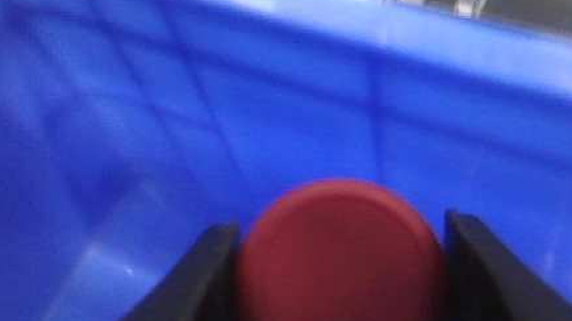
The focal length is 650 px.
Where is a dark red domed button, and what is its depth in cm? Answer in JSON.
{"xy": [343, 276], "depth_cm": 11.0}
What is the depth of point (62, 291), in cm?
28.9
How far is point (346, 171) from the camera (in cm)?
22.9
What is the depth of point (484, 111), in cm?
16.7
